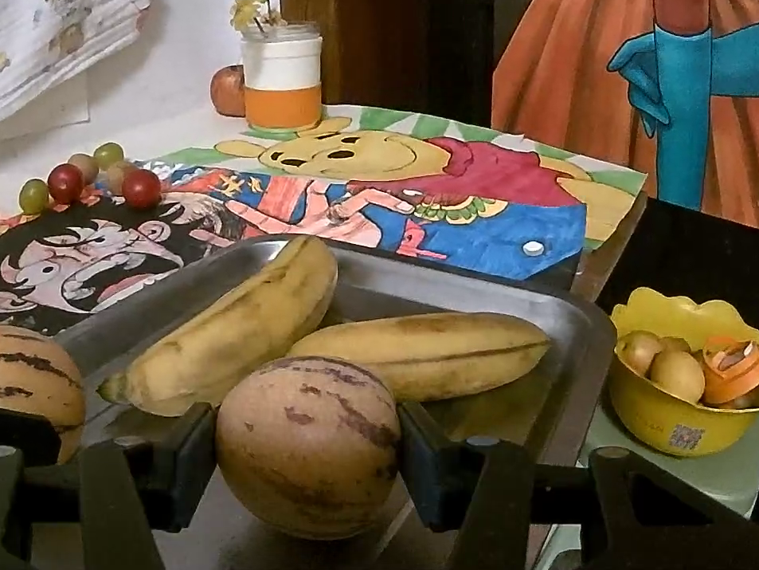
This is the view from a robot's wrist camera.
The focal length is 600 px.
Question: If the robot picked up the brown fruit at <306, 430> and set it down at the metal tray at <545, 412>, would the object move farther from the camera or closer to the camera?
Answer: farther

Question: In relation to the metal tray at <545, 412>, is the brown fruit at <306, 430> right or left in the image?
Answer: left

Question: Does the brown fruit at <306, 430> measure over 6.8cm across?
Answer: no

